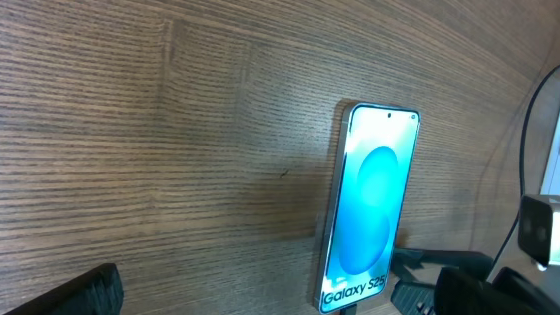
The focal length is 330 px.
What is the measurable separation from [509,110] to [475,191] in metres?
0.092

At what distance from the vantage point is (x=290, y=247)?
198 mm

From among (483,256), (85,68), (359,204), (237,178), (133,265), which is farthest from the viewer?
(483,256)

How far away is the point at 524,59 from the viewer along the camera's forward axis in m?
0.327

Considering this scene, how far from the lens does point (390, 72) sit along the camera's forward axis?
21.4cm

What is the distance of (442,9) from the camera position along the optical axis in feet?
0.757

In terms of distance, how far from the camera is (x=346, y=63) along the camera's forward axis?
0.190 meters

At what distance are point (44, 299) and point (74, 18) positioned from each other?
0.306 feet

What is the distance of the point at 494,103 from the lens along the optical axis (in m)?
0.312

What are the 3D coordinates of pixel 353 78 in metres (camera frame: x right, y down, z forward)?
(0.044, -0.048, 0.196)

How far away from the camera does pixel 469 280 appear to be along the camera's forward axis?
8.1 cm

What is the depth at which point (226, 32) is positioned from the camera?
146 millimetres

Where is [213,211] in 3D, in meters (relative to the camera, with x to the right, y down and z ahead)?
(-0.033, 0.027, 0.162)

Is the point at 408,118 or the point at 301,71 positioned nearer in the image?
the point at 301,71

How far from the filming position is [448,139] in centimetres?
27.7

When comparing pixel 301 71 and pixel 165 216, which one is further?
pixel 301 71

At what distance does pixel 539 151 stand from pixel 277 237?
41.3 centimetres

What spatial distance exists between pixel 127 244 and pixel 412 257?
0.208 metres

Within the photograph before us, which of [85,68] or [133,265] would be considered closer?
[85,68]

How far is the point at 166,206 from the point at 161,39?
72mm

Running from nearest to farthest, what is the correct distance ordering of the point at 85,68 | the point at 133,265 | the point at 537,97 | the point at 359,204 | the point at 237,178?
the point at 85,68 < the point at 133,265 < the point at 237,178 < the point at 359,204 < the point at 537,97

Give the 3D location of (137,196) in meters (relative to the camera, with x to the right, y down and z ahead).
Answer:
(-0.061, 0.017, 0.139)

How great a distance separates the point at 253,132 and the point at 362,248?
0.122 meters
